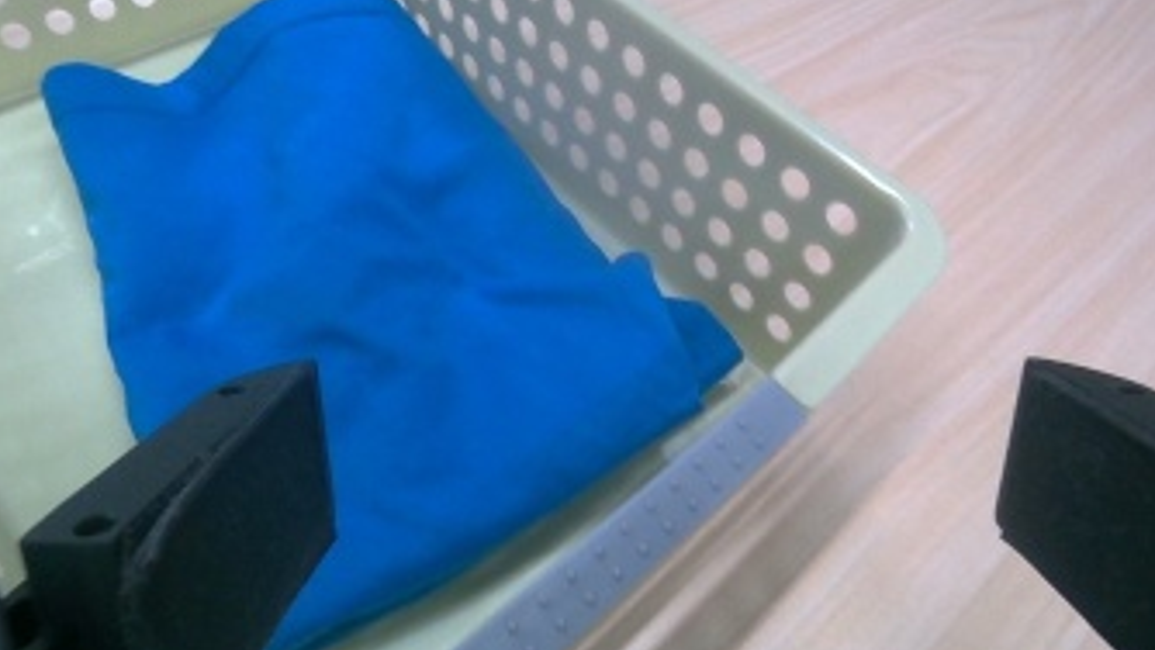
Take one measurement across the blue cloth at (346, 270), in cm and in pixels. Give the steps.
Real span ~ 14.3 cm
Opposite edges: (125, 392), (534, 167)
Span in the image = sqrt((534 - 125)**2 + (392 - 167)**2) = 467 px
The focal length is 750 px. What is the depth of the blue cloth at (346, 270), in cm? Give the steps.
Depth = focal length * real span / span in the image = 750 * 14.3 / 467 = 23.0 cm
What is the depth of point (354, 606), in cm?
17.4
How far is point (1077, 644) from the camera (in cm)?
20.6
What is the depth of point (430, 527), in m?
0.182
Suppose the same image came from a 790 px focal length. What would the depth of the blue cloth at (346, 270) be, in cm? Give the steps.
Depth = focal length * real span / span in the image = 790 * 14.3 / 467 = 24.2 cm
